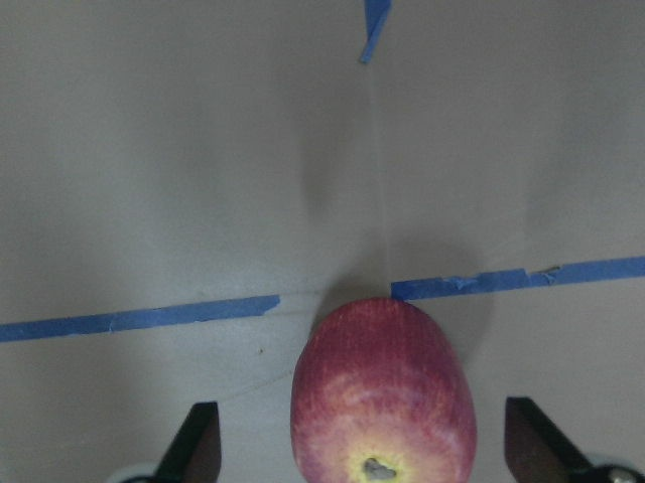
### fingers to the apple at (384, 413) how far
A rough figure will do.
Around 0.01 meters, I'd say.

